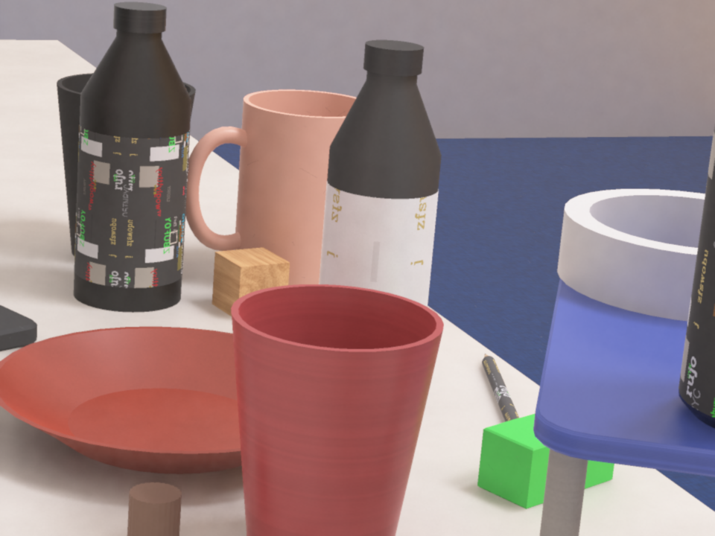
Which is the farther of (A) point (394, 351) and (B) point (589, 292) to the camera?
(A) point (394, 351)

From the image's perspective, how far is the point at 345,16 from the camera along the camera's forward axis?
15.667ft

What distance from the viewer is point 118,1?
4534mm

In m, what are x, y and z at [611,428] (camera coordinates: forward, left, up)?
(0.518, -0.073, -0.046)

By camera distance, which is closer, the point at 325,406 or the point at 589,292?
the point at 589,292

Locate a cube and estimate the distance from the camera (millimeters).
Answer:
(246, 275), 1044 millimeters

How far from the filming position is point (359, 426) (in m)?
0.707

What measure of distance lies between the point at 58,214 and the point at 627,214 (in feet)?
2.056

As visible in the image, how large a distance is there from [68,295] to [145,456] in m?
0.289

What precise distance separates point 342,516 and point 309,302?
3.89 inches

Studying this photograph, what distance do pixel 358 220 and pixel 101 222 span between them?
0.622 ft

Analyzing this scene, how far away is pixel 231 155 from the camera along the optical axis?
4.592m

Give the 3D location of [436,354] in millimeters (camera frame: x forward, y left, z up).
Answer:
(727, -32, -35)

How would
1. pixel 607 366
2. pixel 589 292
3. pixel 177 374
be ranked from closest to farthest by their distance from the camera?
pixel 607 366 < pixel 589 292 < pixel 177 374

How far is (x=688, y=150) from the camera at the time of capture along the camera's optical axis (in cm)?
510.4

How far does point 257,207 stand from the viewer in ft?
3.570

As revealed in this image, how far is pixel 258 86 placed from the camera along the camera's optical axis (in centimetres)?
474.2

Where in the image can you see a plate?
[132,396]

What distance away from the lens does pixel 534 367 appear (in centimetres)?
319.6
